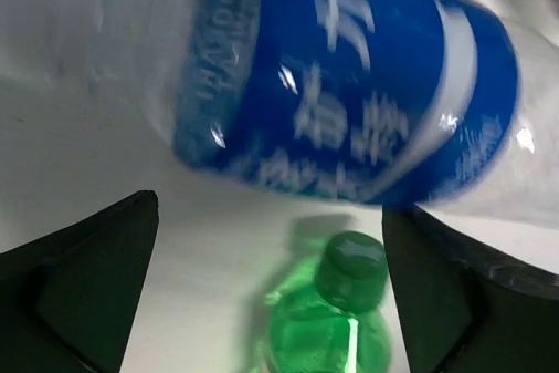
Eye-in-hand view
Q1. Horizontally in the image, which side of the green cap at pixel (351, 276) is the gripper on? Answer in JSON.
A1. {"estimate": "left"}

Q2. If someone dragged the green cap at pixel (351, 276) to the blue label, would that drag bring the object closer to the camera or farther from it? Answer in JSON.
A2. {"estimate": "closer"}

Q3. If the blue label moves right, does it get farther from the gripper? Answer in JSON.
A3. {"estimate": true}

